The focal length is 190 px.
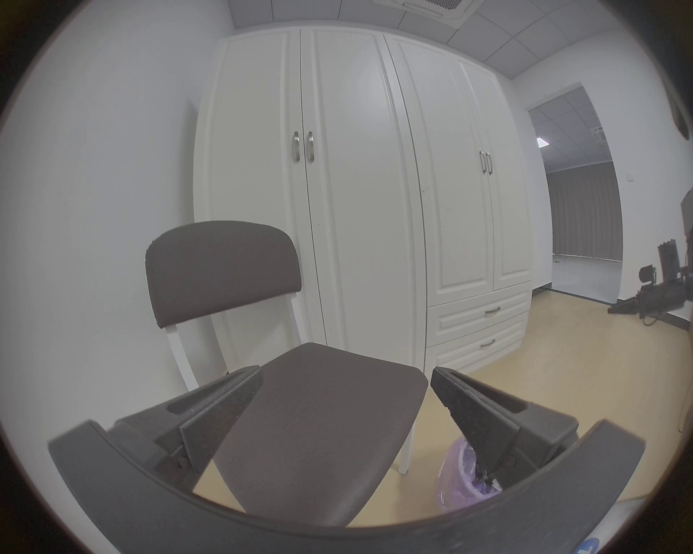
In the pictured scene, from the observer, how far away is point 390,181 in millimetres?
595

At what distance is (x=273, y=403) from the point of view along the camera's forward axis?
0.301 meters

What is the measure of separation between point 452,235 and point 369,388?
0.635 meters

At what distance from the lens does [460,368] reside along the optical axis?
79.3 cm

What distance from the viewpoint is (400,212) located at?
619 millimetres

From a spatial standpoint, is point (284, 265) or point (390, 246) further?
point (390, 246)

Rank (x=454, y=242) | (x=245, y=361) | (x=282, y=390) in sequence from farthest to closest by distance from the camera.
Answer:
(x=454, y=242) > (x=245, y=361) > (x=282, y=390)

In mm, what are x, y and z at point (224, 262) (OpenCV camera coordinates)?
(-272, -33, 374)

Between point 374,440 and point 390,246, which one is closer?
point 374,440

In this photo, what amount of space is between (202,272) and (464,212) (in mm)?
890

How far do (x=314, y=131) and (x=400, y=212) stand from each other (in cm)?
40.5

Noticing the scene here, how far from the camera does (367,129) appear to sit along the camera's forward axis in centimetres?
55.1

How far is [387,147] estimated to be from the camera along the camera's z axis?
57.4 centimetres

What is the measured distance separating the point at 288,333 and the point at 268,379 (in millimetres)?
247

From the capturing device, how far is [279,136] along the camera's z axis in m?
0.509

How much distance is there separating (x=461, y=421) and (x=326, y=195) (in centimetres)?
61.5

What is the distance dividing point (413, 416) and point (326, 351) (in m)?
0.285

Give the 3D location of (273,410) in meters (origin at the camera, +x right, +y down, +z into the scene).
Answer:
(-0.131, 0.241, 0.282)

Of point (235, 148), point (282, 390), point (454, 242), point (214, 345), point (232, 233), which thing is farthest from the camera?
point (214, 345)

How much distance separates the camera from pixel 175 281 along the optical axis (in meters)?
0.285

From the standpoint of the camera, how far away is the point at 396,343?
2.285ft

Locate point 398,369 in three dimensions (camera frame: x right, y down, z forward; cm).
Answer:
(11.4, 20.0, 37.1)

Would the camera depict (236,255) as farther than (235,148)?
No
